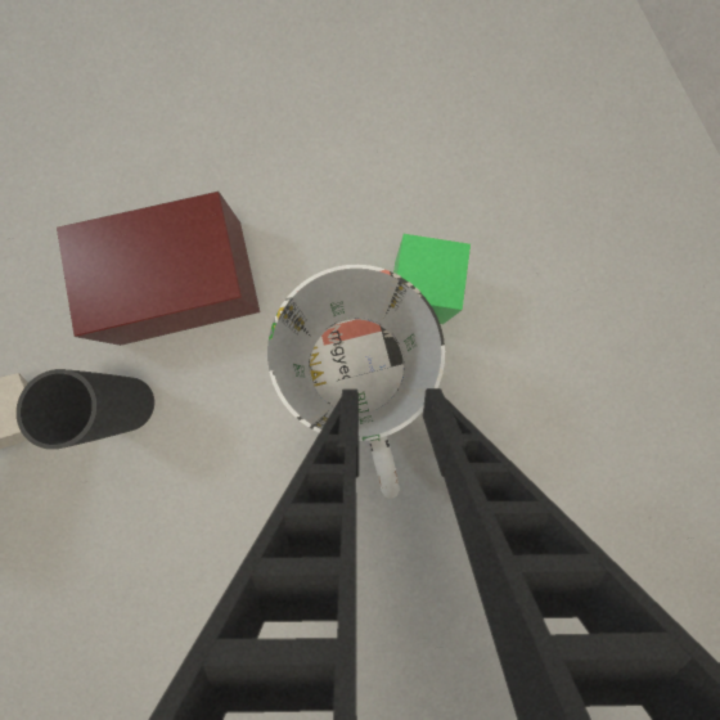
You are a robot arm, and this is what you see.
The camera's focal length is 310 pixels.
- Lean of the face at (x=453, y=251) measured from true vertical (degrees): 90
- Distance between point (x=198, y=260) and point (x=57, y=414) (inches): 5.4
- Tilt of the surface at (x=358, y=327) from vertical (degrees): 89
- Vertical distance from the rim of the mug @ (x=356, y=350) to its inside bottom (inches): 3.6
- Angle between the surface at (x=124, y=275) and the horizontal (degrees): 0
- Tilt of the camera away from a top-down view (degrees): 6
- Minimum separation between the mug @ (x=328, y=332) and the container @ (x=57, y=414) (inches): 4.5
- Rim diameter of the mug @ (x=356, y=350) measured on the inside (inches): 3.2
